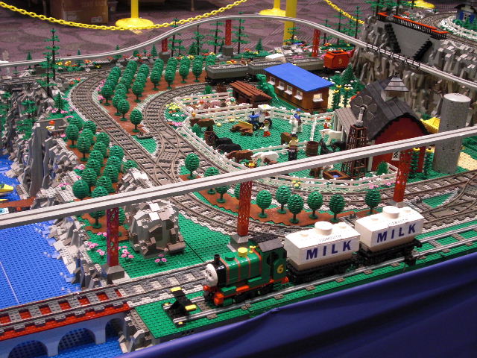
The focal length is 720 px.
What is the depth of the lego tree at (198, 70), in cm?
235.3
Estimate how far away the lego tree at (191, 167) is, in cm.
167.0
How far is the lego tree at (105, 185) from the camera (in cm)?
151.5
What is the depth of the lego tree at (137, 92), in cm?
213.4
